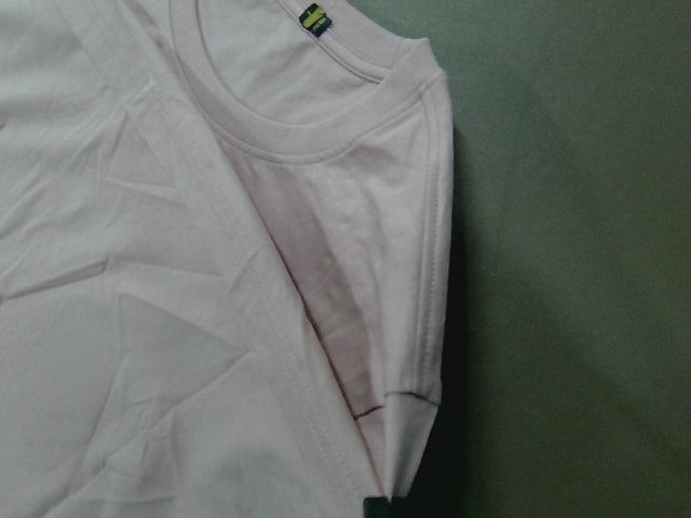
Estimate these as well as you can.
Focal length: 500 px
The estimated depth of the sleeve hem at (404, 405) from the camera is 17 cm.
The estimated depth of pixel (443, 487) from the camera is 22 cm.
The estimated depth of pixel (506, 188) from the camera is 23 cm.
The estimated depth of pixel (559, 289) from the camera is 22 cm.
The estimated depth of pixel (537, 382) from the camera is 22 cm.
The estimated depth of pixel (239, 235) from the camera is 25 cm.
